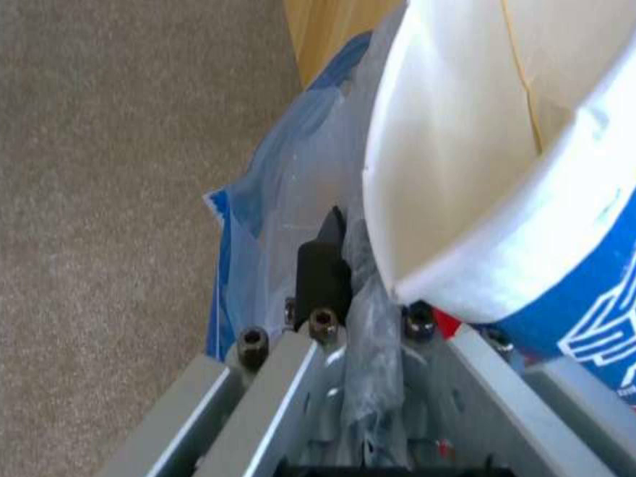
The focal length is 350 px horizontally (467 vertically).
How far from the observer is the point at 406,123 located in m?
0.120

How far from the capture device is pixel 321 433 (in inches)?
3.78

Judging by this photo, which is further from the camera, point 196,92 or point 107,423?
point 196,92

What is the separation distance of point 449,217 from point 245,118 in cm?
41.2

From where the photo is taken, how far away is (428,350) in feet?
0.316

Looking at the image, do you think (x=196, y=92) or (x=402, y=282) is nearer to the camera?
(x=402, y=282)

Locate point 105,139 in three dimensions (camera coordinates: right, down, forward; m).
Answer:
(-0.260, -0.091, 0.426)

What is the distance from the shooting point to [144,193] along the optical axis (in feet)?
1.385

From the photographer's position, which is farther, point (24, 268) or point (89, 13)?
point (89, 13)

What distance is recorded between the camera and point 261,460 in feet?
0.211

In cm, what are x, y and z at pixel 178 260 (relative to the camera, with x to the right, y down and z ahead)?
(-16.5, 1.9, 41.4)

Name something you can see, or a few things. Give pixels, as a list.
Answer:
- cup (520,194)

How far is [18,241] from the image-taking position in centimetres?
37.4

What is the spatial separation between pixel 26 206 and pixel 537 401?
1.594ft

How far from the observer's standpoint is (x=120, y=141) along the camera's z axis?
43.0 centimetres

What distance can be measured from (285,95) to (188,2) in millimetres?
174

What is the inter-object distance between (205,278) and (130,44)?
26.4 centimetres

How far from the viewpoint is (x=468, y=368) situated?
8.0cm
